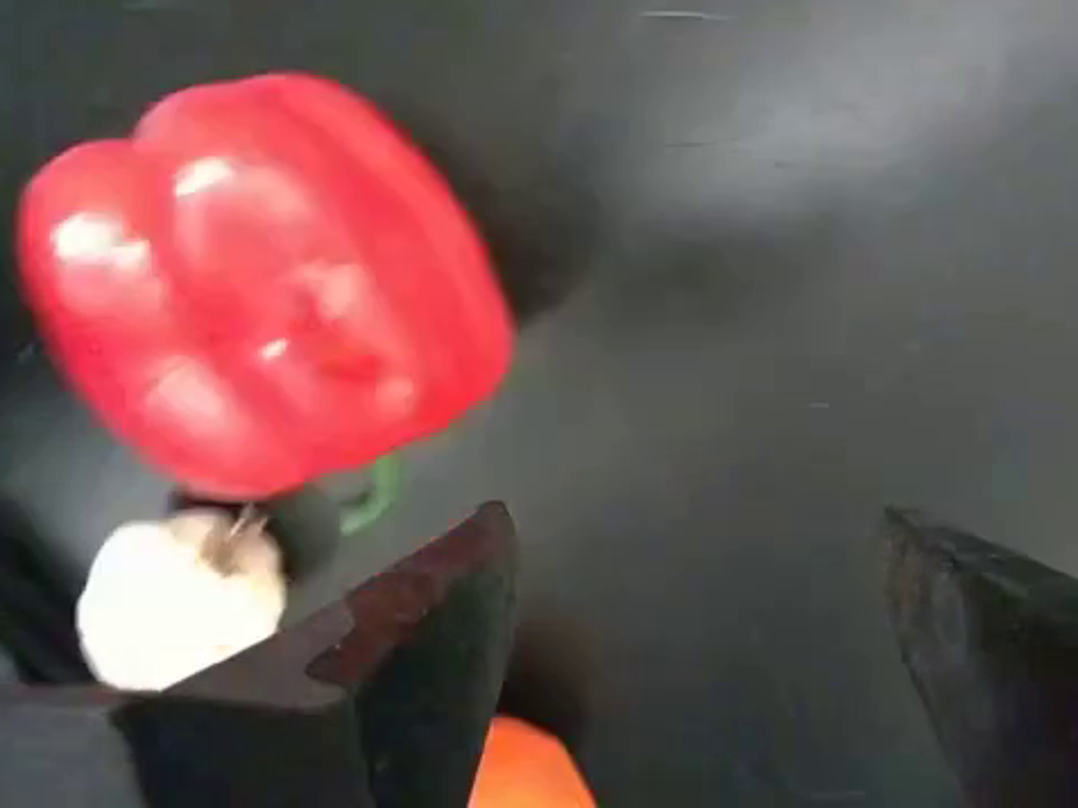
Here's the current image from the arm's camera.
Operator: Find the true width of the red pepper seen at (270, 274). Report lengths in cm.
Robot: 7.9 centimeters
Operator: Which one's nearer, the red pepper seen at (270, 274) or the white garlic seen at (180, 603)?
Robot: The red pepper
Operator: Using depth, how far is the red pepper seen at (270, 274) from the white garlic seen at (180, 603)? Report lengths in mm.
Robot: 103 millimeters
